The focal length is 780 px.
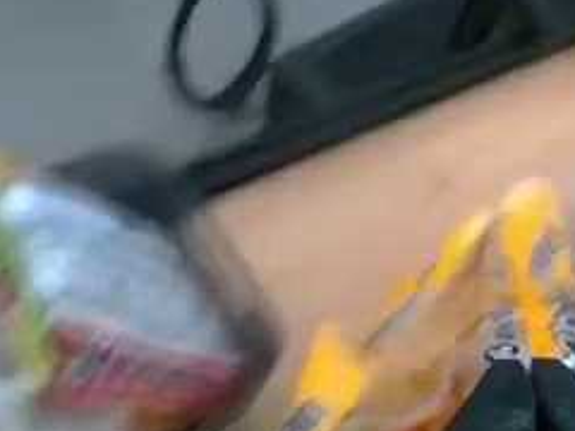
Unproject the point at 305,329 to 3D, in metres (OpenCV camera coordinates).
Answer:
(0.011, 0.064, 0.438)

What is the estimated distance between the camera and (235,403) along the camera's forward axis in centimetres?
36.3

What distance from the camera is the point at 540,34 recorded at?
55.7 centimetres

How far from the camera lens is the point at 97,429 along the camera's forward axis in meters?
0.35

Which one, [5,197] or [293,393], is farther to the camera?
[293,393]

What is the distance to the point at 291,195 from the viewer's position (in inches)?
19.13

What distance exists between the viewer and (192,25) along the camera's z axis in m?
1.65

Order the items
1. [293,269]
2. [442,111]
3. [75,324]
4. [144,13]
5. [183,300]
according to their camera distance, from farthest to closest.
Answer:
[144,13], [442,111], [293,269], [183,300], [75,324]

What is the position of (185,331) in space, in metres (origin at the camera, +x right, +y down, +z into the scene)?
(-0.043, 0.052, 0.357)

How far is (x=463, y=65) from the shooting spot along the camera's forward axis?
54.5 centimetres

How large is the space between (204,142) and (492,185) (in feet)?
3.59

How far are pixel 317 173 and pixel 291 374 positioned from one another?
0.447 feet

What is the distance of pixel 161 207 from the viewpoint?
394 mm

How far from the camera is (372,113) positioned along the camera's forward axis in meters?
0.51

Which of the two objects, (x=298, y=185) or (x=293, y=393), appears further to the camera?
(x=298, y=185)

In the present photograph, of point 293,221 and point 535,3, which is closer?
point 293,221

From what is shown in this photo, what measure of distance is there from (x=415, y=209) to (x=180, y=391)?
0.21 metres

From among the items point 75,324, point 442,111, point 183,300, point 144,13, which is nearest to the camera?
point 75,324

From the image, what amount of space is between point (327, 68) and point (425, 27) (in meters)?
0.14

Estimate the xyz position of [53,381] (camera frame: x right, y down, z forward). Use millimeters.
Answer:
(-78, 58, 288)

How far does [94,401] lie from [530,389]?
0.797ft

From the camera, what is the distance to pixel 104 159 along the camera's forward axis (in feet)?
1.28

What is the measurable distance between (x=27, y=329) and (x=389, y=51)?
72.7 cm
